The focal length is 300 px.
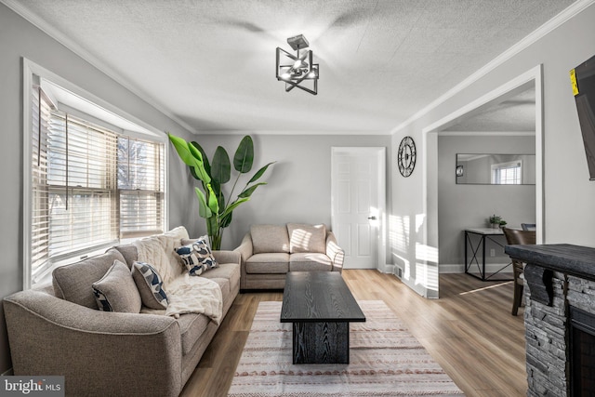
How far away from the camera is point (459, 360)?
2.30 m

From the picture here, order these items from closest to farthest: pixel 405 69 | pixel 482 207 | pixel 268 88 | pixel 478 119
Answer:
pixel 405 69
pixel 268 88
pixel 478 119
pixel 482 207

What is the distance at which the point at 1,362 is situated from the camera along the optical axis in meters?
1.68

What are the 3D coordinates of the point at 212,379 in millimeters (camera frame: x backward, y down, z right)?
(-2068, 1270, -596)

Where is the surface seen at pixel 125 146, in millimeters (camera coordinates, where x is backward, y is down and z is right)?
(-3340, -589, -1940)

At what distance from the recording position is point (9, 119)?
1.74 meters

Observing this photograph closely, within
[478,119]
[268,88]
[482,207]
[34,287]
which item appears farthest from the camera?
[482,207]

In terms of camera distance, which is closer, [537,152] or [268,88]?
[537,152]

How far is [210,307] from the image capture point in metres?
2.34

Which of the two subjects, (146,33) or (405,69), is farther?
(405,69)

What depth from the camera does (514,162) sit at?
4996 mm

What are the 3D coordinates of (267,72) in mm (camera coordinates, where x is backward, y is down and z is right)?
(-2699, -1147, -276)

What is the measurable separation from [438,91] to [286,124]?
2155 mm

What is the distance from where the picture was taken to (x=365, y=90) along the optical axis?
10.3ft

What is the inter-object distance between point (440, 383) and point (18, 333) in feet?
8.51

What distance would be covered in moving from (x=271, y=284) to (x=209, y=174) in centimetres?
194

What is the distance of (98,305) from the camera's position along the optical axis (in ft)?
6.17

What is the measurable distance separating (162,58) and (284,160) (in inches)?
110

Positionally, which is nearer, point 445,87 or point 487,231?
point 445,87

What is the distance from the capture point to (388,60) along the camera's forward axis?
2459 mm

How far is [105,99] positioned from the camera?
8.60 ft

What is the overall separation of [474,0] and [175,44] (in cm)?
198

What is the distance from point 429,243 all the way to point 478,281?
1.55 m
